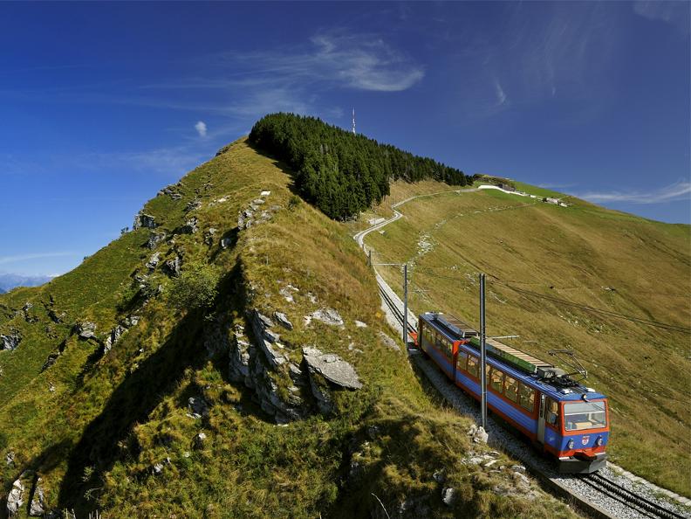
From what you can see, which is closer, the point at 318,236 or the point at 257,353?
the point at 257,353

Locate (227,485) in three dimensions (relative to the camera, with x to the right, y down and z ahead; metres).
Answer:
(-5.87, 11.20, 17.72)

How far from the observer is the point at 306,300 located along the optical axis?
76.5ft

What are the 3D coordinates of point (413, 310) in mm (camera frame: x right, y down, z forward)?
(8000, 5962, 41688)

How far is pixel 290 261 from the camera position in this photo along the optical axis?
2584 centimetres

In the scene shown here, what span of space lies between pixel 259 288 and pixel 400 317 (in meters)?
19.2

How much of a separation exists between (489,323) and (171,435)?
1438 inches

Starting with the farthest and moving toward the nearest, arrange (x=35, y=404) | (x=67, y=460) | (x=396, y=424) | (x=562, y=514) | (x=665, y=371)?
(x=665, y=371) > (x=35, y=404) > (x=67, y=460) > (x=396, y=424) > (x=562, y=514)

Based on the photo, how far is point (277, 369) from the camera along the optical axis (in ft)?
65.6

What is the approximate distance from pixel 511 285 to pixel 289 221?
4417cm

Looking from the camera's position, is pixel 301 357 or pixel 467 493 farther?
pixel 301 357

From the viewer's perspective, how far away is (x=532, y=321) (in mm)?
48594

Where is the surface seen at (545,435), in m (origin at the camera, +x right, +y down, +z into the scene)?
(9.22, 8.10, 16.44)

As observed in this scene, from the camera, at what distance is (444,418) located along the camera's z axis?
16.7 metres

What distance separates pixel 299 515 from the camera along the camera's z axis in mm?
16156

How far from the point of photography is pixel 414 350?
111ft

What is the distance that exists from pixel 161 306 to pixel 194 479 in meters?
18.5

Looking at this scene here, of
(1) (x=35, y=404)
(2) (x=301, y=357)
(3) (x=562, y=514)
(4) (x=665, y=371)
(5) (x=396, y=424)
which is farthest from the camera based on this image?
(4) (x=665, y=371)

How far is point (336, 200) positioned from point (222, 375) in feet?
167

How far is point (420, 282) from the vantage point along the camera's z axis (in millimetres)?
52812

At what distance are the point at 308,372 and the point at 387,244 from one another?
4732 centimetres

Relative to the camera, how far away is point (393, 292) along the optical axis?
147 feet

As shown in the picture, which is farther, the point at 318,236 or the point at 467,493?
the point at 318,236
